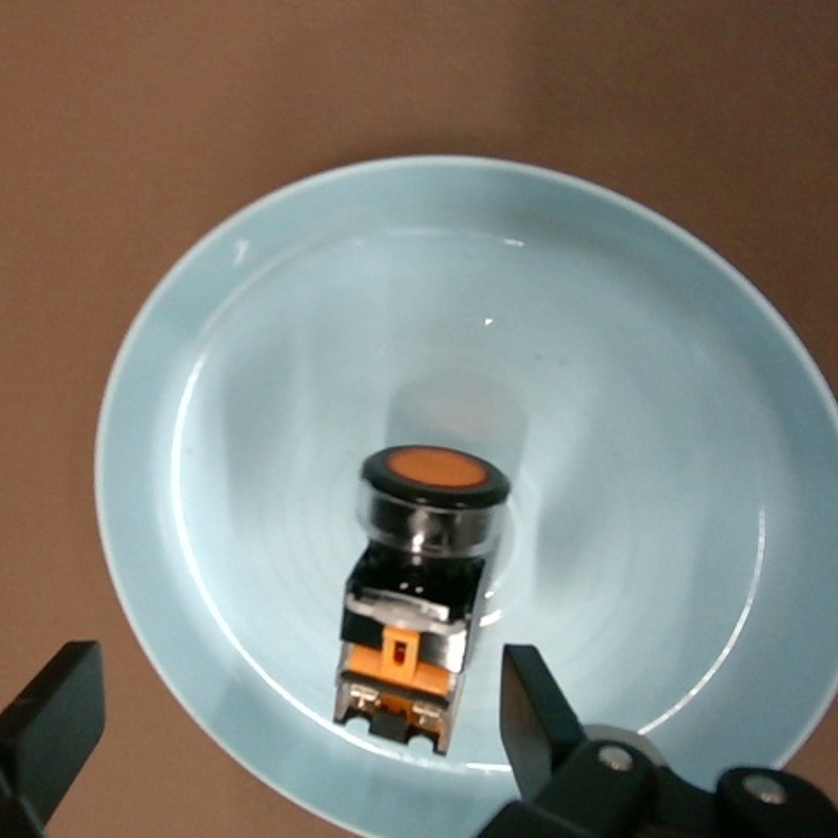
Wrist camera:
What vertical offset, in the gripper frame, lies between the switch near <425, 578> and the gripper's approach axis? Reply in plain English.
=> Moving 2.8 centimetres up aligns it.
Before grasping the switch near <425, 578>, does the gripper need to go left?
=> no
